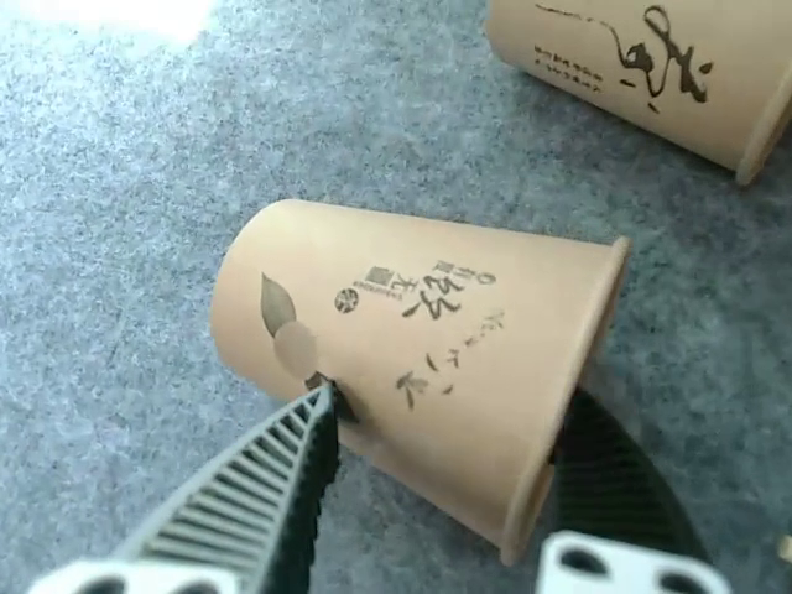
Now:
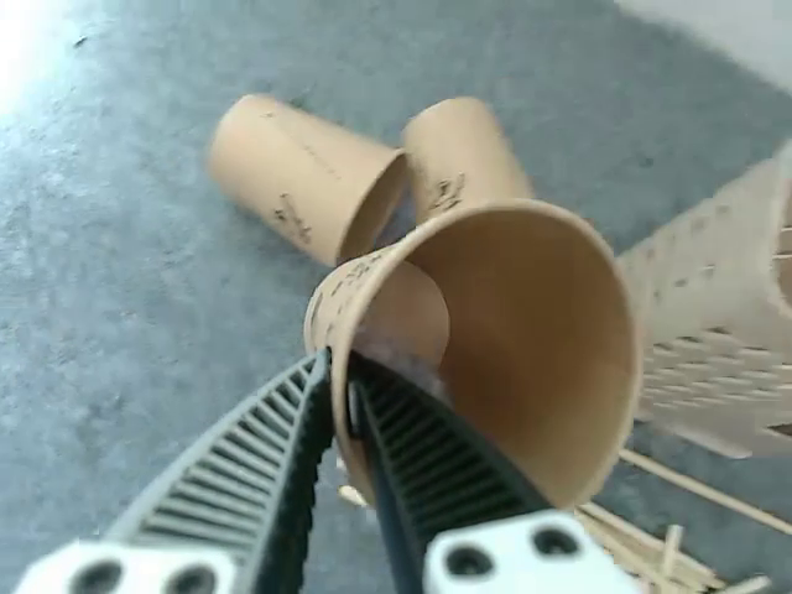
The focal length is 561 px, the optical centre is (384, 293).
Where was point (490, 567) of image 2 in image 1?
on the gripper
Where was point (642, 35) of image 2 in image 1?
out of view
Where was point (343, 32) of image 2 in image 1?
out of view
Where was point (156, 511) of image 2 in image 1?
on the gripper
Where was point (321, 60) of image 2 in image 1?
out of view
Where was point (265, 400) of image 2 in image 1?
on the gripper
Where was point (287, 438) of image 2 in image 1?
on the gripper
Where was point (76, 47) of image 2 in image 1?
out of view
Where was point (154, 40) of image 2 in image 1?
out of view
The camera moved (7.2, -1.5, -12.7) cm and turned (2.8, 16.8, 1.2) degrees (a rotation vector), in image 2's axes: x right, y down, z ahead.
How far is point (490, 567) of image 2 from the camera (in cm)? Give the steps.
Match in image 1: it moves with the camera, so can't triangulate
Estimated depth ≈ 7.3 cm
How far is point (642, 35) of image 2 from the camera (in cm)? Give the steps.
Match in image 1: out of view, so can't triangulate
Estimated depth ≈ 38.7 cm
